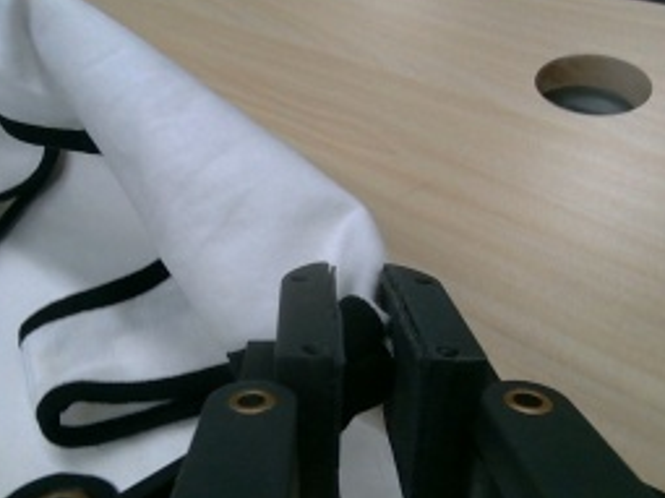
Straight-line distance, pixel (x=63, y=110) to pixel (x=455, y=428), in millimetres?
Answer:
About 176 millimetres.
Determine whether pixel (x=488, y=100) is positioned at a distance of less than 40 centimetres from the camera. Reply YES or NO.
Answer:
YES.
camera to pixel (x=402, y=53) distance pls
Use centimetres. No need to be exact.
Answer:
About 31 centimetres.
